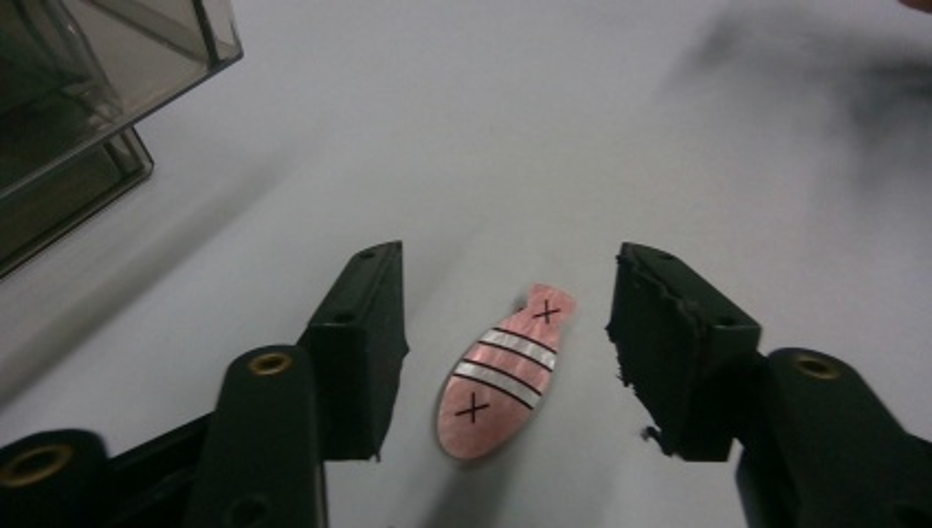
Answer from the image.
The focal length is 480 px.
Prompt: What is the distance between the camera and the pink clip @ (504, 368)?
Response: ~0.14 m.

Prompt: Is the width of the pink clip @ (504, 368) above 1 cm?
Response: Yes.

